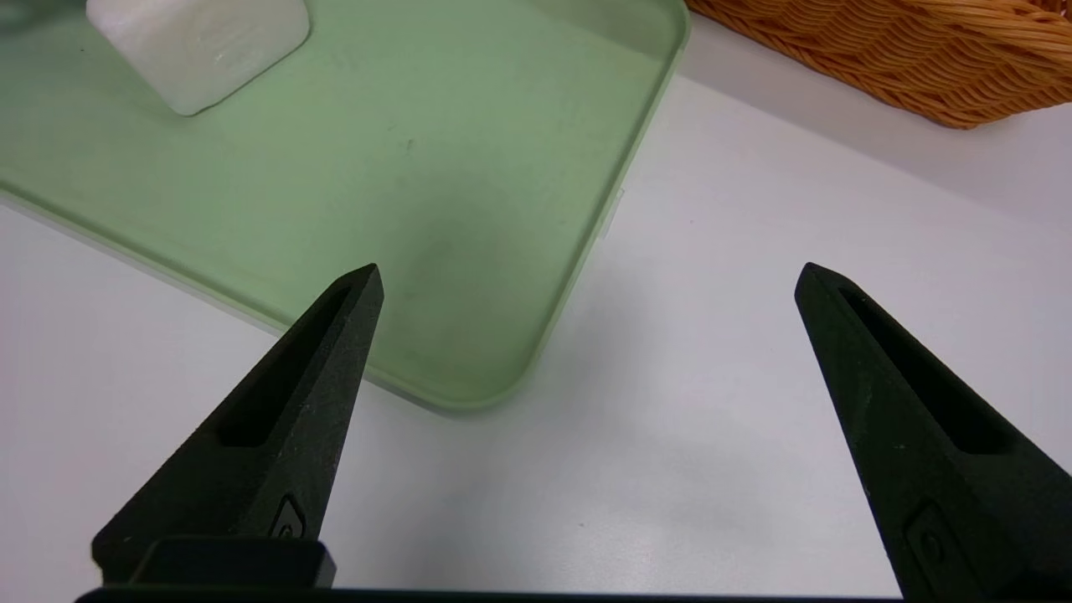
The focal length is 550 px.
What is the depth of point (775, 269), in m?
0.27
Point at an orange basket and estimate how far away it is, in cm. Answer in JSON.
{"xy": [961, 59], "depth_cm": 25.2}
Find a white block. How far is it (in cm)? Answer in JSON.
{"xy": [198, 44], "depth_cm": 24.8}
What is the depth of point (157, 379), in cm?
24.0
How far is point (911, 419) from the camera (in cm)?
7.6
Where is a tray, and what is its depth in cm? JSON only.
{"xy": [422, 149], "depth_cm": 28.0}
